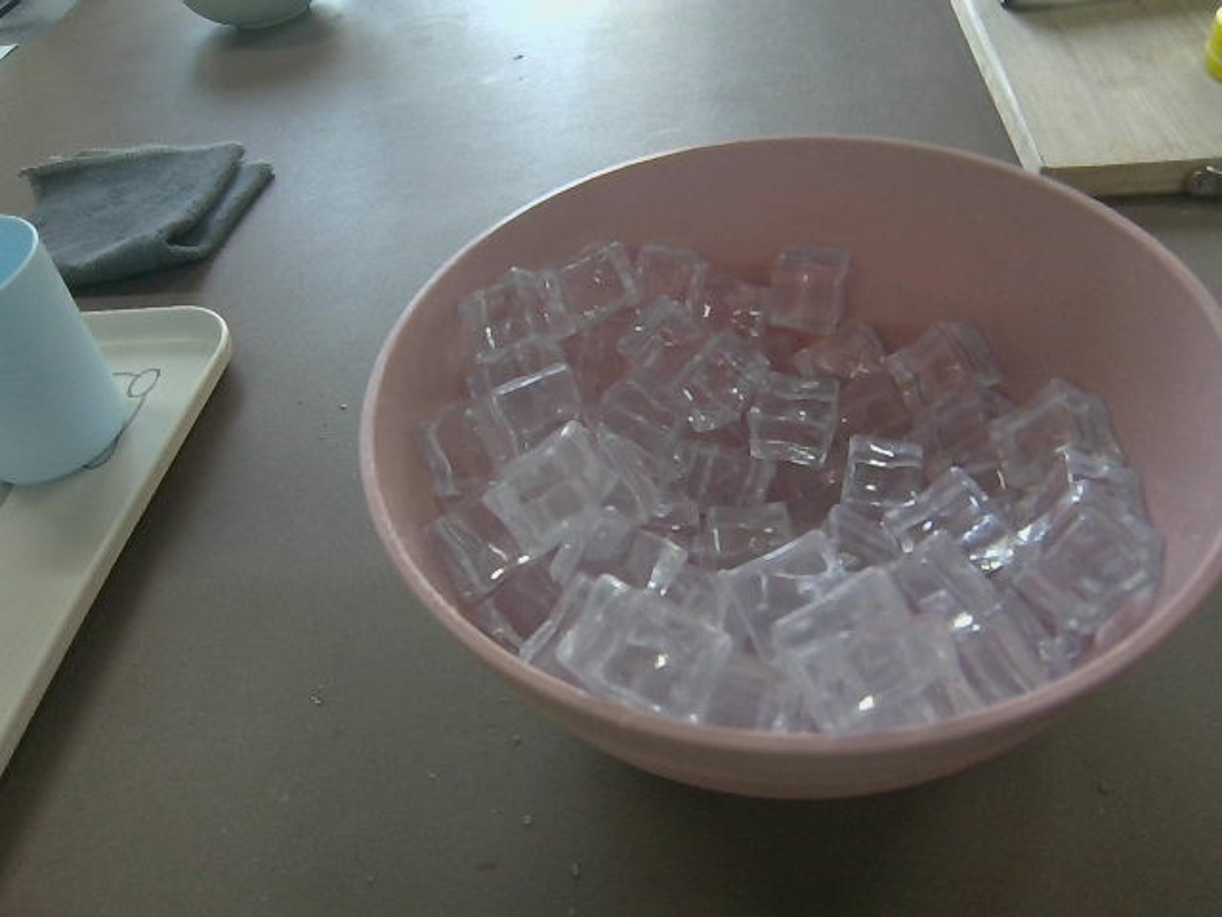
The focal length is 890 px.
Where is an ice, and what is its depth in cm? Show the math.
Location: (795, 411)
Opposite edges: (750, 410), (836, 424)
Span in pixels = √((836 - 750)² + (424 - 410)²) = 87 px
Physical span ≈ 2.6 cm
Depth = focal length × physical span / span in pixels = 890 × 2.6 / 87 = 26.6 cm
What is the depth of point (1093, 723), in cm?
23.6
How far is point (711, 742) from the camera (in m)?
0.149
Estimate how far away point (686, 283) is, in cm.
28.5
